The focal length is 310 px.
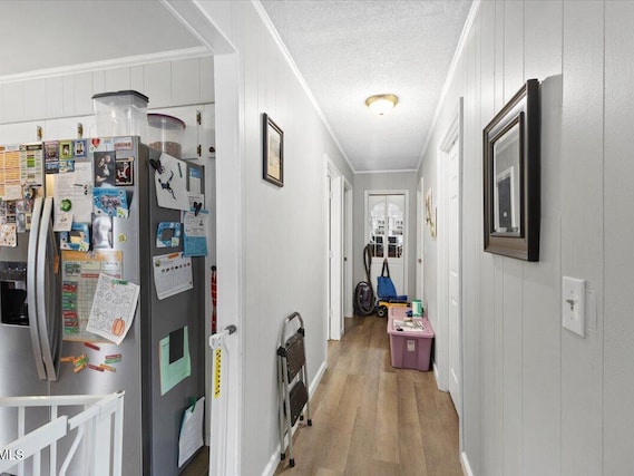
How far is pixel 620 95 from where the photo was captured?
0.58m

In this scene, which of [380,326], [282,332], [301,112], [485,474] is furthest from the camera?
[380,326]

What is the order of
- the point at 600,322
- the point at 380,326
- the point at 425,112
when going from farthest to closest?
the point at 380,326 > the point at 425,112 > the point at 600,322

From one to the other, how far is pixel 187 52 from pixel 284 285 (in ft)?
5.61

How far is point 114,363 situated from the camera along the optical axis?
5.05ft

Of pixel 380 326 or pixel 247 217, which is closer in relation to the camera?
pixel 247 217

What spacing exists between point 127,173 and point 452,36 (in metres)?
1.92

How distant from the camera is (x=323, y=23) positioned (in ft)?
5.46

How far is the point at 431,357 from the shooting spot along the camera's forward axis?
3288 mm

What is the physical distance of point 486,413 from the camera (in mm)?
1404

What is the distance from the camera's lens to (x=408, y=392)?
2.72m

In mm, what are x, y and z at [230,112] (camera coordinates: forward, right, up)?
(1376, -385, 560)

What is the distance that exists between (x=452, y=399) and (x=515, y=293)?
6.19 ft

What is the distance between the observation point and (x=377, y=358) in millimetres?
3493

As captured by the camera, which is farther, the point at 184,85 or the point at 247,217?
the point at 184,85

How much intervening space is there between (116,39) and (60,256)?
1.40 meters

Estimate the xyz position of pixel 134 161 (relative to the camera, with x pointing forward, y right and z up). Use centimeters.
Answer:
(153, -90, 38)

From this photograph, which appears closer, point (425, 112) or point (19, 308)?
point (19, 308)

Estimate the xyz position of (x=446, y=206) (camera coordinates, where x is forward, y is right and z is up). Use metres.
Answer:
(2.60, 1.10, 0.26)

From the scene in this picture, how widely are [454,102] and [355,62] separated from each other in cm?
72

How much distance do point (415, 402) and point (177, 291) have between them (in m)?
2.09

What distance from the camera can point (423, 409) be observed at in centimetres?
246

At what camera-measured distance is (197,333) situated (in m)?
2.02
